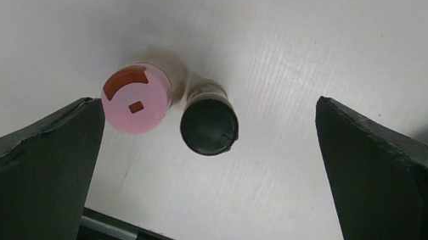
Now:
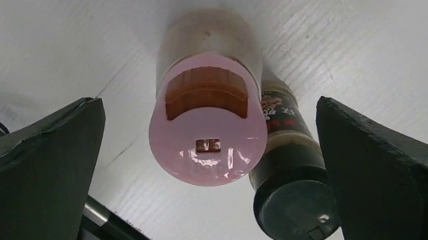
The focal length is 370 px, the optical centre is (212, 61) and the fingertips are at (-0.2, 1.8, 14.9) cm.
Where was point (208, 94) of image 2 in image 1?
[125, 78]
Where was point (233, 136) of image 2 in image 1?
[146, 97]
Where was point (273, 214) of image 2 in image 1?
[193, 135]
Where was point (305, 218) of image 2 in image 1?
[212, 131]
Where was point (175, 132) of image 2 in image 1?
[116, 106]
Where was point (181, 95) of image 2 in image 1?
[111, 84]
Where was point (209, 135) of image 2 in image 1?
[134, 100]
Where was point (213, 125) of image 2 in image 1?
[133, 93]
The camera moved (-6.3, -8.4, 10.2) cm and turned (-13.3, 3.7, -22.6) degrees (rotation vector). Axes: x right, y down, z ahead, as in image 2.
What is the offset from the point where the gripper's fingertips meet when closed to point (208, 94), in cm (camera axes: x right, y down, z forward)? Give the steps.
In image 1: (125, 78)
Lens distortion: small
With the camera's turn undone = (125, 78) rotated by (13.3, -3.7, 22.6) degrees = (115, -49)
Parallax in y = -49 - 94 = -143 px
Pixels from centre = -49 - 61 = -110 px
Depth = (focal length · move down - pixels from centre · move ahead) / parallax = (370 · (-8.4) - (-110) · 10.2) / (-143) = (-3108 - (-1122)) / (-143) = -1986 / (-143) = 13.9 cm
Right of the camera = (x - centre x) · depth / focal length = (208 - 212) · 13.9 / 370 = -0.2 cm
Down from the camera = (y - centre y) · depth / focal length = (94 - 61) · 13.9 / 370 = 1.2 cm
From the fingertips = (right, down, depth) - fingertips = (-0.2, 1.2, 13.9) - (-0.2, 1.8, 14.9) = (0.0, -0.6, -1.0) cm
Is that point where the fingertips would close? maybe
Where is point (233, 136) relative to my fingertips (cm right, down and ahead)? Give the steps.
In image 1: (146, 97)
Lens distortion: small
With the camera's turn undone = (146, 97) rotated by (13.3, -3.7, 22.6) degrees = (129, -21)
Parallax in y = -21 - 136 = -157 px
Pixels from centre = -21 - 61 = -82 px
Depth = (focal length · move down - pixels from centre · move ahead) / parallax = (370 · (-8.4) - (-82) · 10.2) / (-157) = (-3108 - (-836.4)) / (-157) = -2271.6 / (-157) = 14.5 cm
Right of the camera = (x - centre x) · depth / focal length = (233 - 212) · 14.5 / 370 = 0.8 cm
Down from the camera = (y - centre y) · depth / focal length = (136 - 61) · 14.5 / 370 = 2.9 cm
From the fingertips = (right, down, depth) - fingertips = (0.8, 2.9, 14.5) - (-0.2, 1.8, 14.9) = (1.0, 1.1, -0.4) cm
Is that point where the fingertips would close? yes
